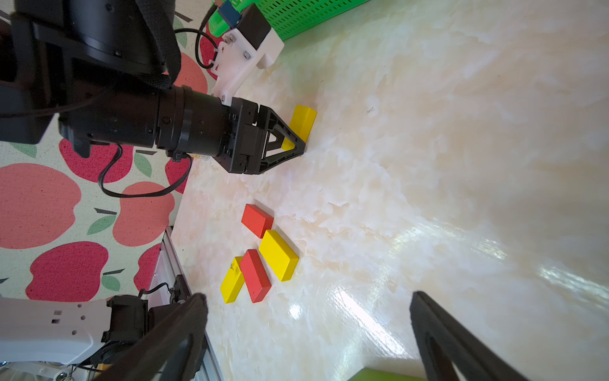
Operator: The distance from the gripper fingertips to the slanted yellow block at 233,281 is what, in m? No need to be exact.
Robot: around 0.27 meters
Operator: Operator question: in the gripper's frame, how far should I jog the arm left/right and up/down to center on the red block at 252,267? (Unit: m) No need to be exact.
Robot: left: 0.07 meters / down: 0.14 meters
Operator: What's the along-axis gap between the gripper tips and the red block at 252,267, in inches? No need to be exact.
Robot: around 6 inches
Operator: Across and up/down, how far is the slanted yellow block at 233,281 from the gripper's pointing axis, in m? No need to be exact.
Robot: left: 0.11 meters / down: 0.18 meters
